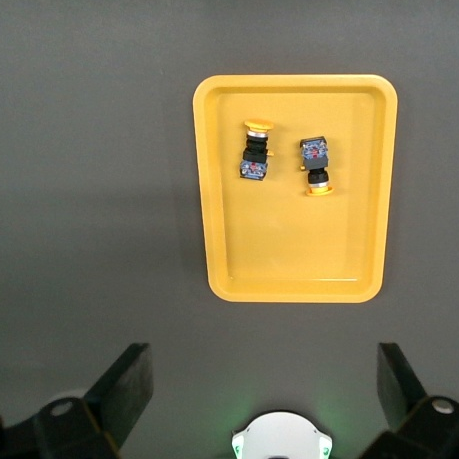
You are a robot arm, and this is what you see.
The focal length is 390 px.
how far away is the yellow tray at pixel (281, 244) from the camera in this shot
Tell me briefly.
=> The z-distance from the camera to the yellow tray at pixel (281, 244) is 60.3 centimeters.
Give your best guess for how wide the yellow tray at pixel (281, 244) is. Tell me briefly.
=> The yellow tray at pixel (281, 244) is approximately 26.6 centimeters in width.
